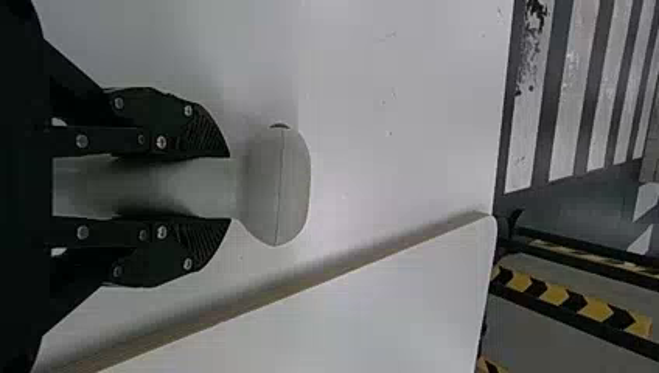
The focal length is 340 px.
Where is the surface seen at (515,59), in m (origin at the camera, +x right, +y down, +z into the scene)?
(1.005, -0.698, 1.866)

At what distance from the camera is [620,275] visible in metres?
1.646

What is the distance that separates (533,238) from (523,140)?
2.361ft

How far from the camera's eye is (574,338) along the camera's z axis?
180.8 centimetres

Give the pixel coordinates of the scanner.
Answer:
(280, 187)

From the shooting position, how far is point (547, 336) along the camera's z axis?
6.262ft

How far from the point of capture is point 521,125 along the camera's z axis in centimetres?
203.2

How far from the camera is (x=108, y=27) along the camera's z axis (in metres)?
0.245

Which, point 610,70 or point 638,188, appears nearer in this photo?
point 610,70

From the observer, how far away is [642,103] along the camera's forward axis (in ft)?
11.957

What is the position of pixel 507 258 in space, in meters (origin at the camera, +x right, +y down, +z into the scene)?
(1.100, 0.470, 2.140)

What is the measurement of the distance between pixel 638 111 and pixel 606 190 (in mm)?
1003

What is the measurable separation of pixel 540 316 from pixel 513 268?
294 mm

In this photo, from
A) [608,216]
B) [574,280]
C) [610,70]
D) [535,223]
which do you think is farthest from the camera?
[608,216]

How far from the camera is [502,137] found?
1.918 m

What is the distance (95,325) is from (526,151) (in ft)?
7.709

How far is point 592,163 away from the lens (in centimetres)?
298.1
